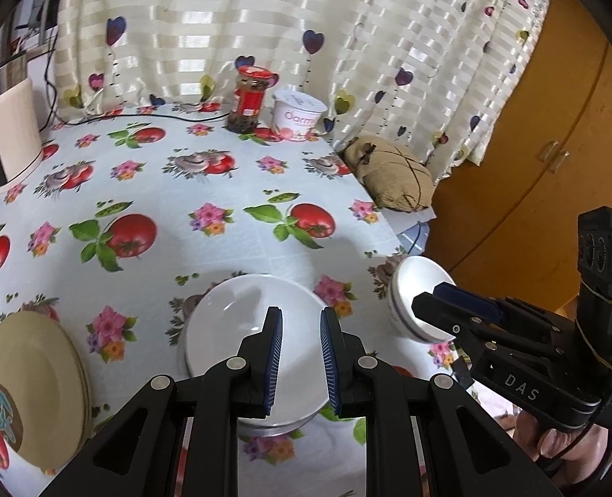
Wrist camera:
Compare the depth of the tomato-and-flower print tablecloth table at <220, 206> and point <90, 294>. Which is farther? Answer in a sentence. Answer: Seen from the camera, of the tomato-and-flower print tablecloth table at <220, 206> and point <90, 294> the further one is the tomato-and-flower print tablecloth table at <220, 206>.
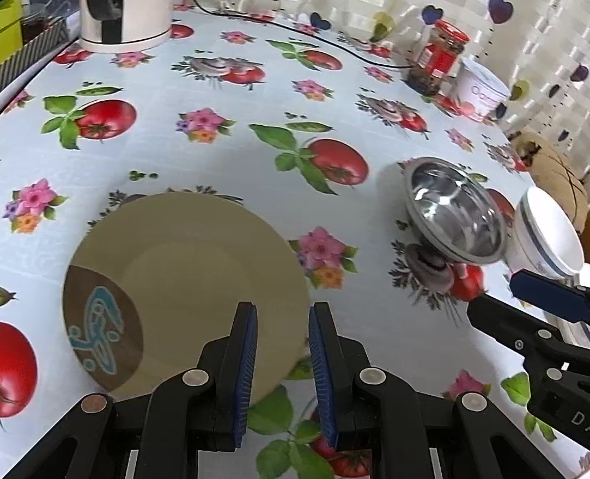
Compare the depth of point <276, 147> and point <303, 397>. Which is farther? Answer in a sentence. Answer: Seen from the camera, of point <276, 147> and point <303, 397> the further one is point <276, 147>.
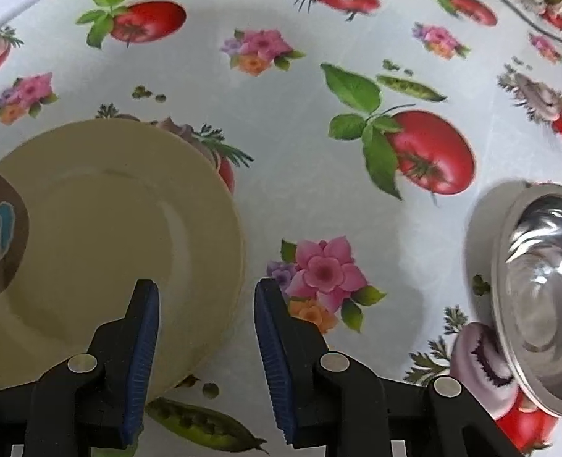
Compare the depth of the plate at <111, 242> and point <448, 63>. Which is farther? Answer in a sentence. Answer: Seen from the camera, of the plate at <111, 242> and point <448, 63> the further one is point <448, 63>.
